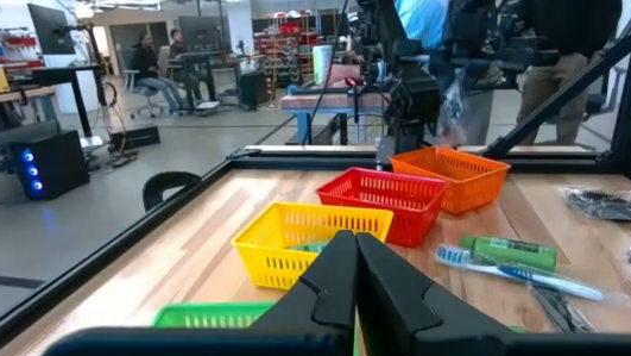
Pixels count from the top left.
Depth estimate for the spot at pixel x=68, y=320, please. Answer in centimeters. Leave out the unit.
37.8
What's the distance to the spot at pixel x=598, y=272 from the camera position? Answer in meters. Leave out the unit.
0.398
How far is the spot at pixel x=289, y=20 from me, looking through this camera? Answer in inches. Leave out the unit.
171.7
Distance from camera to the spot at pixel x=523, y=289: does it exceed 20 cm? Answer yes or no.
yes
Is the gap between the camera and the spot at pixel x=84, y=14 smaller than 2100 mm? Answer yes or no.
no
